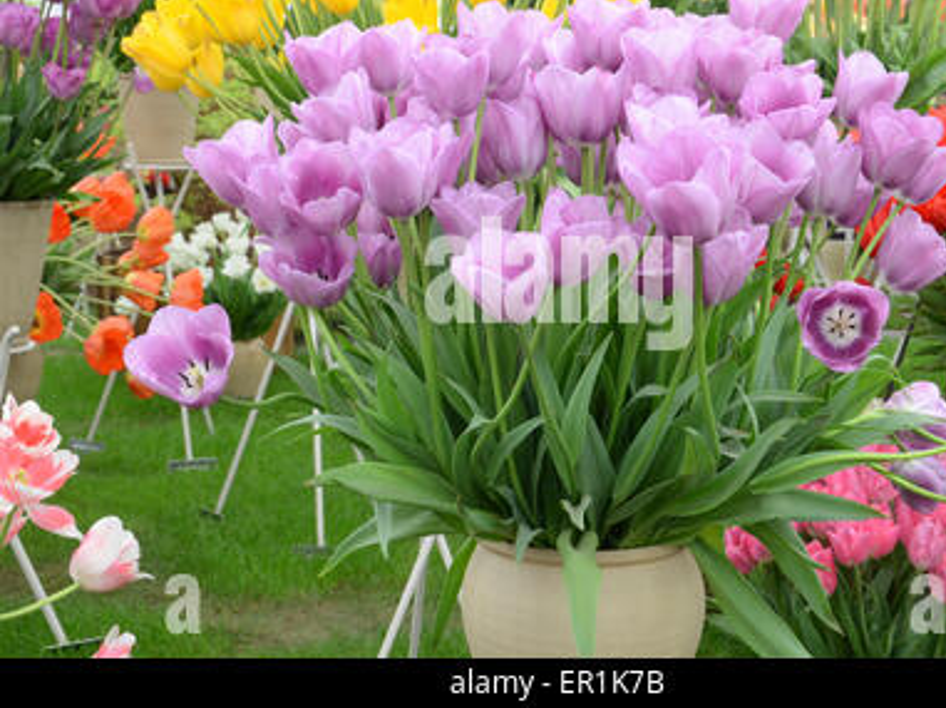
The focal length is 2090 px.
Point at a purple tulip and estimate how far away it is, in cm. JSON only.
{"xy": [681, 182], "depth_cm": 190.3}
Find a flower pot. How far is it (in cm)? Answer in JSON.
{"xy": [545, 609], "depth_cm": 217.8}
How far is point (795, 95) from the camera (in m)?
2.14
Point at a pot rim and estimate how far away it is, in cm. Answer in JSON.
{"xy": [599, 555], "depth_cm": 217.5}
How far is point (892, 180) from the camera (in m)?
2.18
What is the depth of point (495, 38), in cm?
215.5
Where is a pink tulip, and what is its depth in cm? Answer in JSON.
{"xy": [105, 557], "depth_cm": 210.1}
